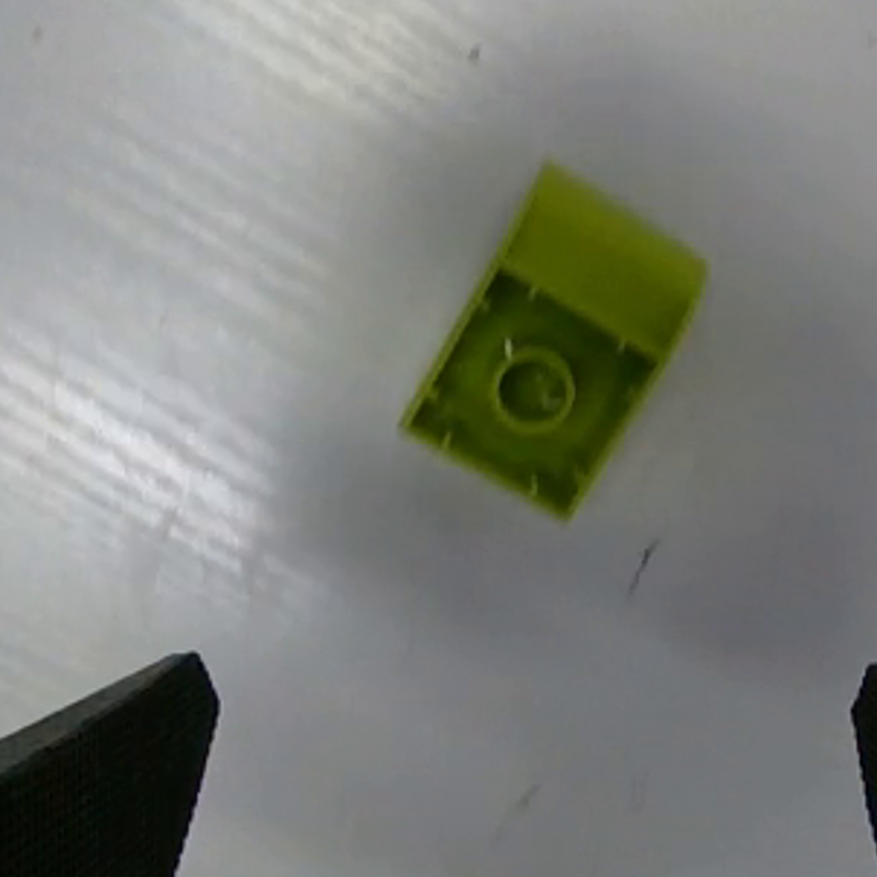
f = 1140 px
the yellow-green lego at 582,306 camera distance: 17.5 cm.
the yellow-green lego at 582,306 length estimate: 4.9 cm.
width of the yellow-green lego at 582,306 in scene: 3.1 cm.
